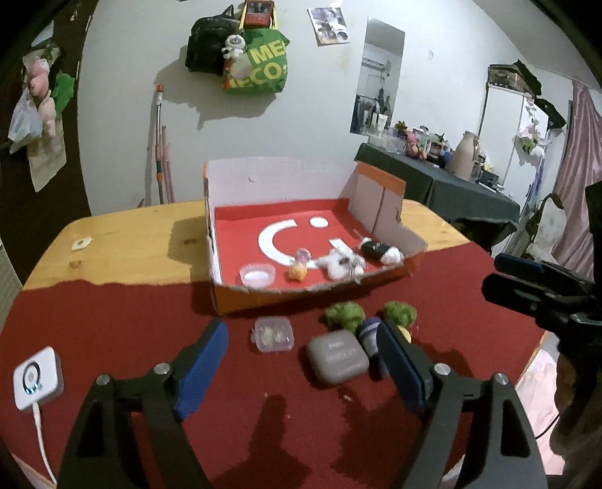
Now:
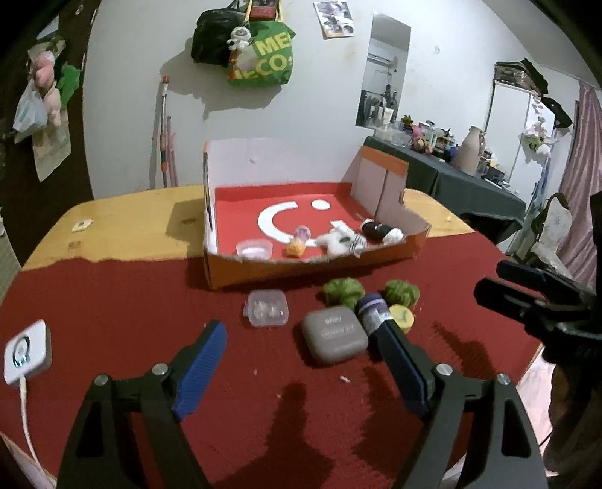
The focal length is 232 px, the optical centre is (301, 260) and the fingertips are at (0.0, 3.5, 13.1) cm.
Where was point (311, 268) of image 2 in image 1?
[313, 294]
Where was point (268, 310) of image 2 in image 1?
[274, 336]
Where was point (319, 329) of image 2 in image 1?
[323, 354]
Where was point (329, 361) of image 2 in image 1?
[333, 382]
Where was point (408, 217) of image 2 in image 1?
[405, 235]
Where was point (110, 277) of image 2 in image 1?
[115, 301]
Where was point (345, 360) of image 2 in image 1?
[347, 381]
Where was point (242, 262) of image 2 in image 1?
[248, 292]
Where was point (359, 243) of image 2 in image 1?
[359, 265]
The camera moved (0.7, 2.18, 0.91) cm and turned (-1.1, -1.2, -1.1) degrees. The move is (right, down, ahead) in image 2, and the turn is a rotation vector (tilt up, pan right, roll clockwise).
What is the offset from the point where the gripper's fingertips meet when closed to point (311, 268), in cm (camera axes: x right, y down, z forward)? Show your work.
In image 1: (313, 294)
Lens distortion: small
Corrected for the turn = (313, 294) rotated by (1.1, 1.2, 1.1) degrees = (317, 290)
Shift in y = 290 - 268 = 22 px
Pixels from centre = 290 - 260 = 30 px
Depth = (focal length × move down - pixels from centre × move ahead) / shift = (232 × 2.18 - 30 × 0.91) / 22 = (505.76 - 27.3) / 22 = 478.46 / 22 = 21.7 cm
Right of the camera = (x - centre x) × depth / focal length = (311 - 301) × 21.7 / 232 = 0.9 cm
Down from the camera = (y - centre y) × depth / focal length = (268 - 260) × 21.7 / 232 = 0.7 cm
Offset = (right, down, depth) - fingertips = (0.9, 0.7, 21.7) - (0.0, 3.5, 13.1) = (0.9, -2.8, 8.6) cm
Between the fingers? no
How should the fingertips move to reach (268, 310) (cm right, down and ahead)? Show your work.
In image 1: (274, 336)
Lens distortion: too large to triangulate
Depth ≈ 19.7 cm
Right of the camera ≈ -2.8 cm
Down from the camera ≈ 4.4 cm
Offset = (right, down, depth) - fingertips = (-2.8, 4.4, 19.7) - (0.0, 3.5, 13.1) = (-2.8, 0.9, 6.6) cm
Between the fingers? no
